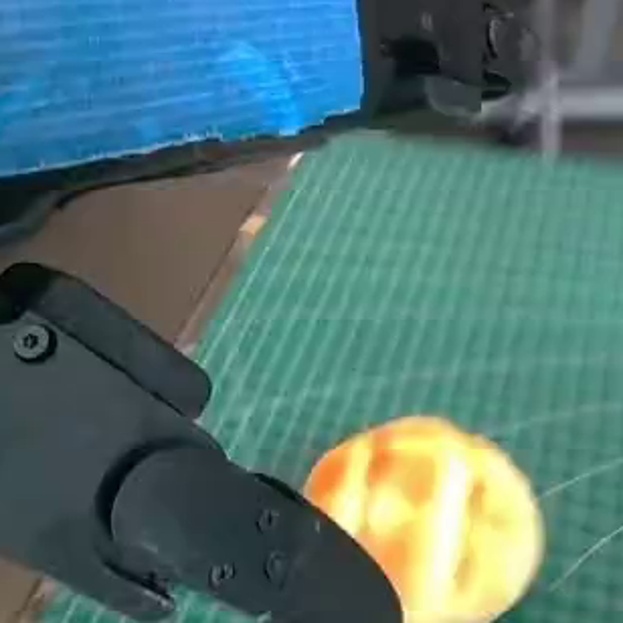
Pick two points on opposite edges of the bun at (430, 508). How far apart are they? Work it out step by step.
Physical size ≈ 6.7 cm
Edge pixels: (376, 427), (501, 614)
Size in the image = √((501 - 376)² + (614 - 427)²) = 225 px
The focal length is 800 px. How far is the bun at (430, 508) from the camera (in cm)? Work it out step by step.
Distance from the camera = focal length · physical size / size in the image = 800 · 6.7 / 225 = 23.8 cm
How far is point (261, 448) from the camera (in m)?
0.311
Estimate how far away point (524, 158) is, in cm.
41.8
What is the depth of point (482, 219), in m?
0.389
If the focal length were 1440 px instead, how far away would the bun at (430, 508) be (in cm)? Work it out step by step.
Distance from the camera = focal length · physical size / size in the image = 1440 · 6.7 / 225 = 42.9 cm
